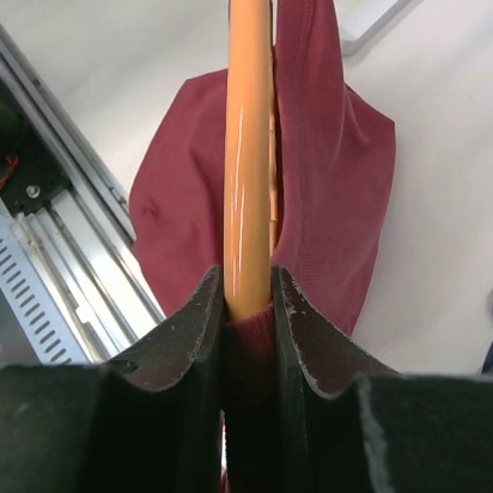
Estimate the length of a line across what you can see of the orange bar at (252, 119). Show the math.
True span ~ 1.2 cm
Edge pixels: (226, 119), (272, 119)
Apparent span = 272 - 226 = 46 px
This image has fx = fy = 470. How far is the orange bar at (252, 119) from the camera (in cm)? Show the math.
Depth = focal length * true span / apparent span = 470 * 1.2 / 46 = 12.3 cm
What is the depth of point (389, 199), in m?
0.426
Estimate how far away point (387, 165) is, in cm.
39.6
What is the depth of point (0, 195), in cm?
49.5
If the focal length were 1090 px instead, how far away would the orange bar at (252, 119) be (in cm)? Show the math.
Depth = focal length * true span / apparent span = 1090 * 1.2 / 46 = 28.4 cm
